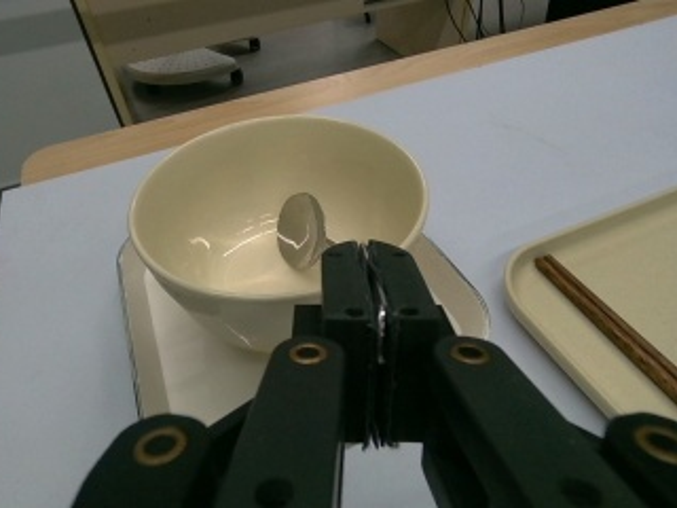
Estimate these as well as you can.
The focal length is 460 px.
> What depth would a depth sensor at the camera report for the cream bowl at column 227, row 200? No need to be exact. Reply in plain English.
Maybe 23 cm.
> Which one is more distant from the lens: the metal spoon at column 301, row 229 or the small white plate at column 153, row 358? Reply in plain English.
The metal spoon is further away.
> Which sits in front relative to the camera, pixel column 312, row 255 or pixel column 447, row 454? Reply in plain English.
That's pixel column 447, row 454.
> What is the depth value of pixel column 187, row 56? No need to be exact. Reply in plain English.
It's 171 cm away.
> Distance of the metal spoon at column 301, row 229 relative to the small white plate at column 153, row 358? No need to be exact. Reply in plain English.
Straight line: 9 cm.
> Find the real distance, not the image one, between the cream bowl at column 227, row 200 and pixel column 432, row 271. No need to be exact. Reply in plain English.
About 11 cm.
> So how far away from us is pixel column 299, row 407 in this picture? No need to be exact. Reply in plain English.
About 6 cm.
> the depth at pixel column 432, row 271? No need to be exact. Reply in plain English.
Maybe 23 cm.
